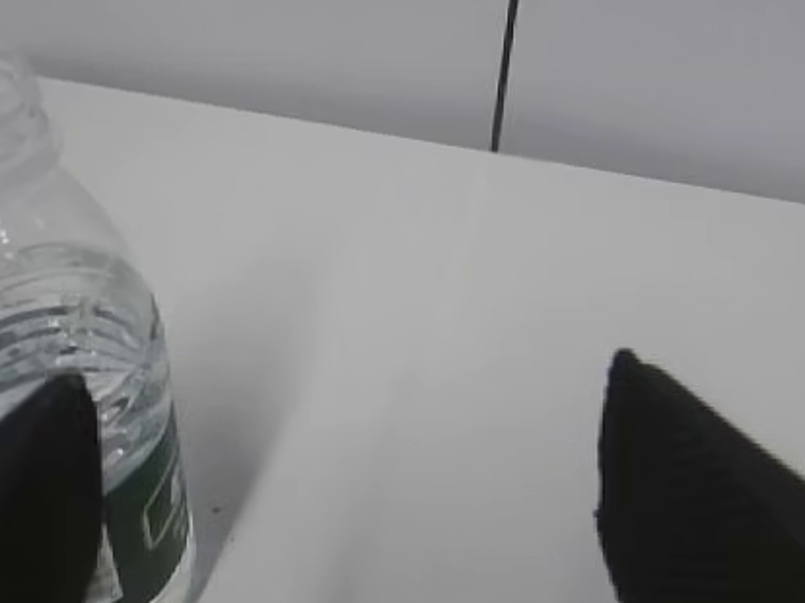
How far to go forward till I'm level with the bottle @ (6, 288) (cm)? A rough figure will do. 8
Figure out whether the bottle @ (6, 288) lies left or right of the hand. left
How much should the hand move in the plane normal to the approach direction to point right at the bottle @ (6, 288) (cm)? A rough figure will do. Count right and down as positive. [-7, 2]
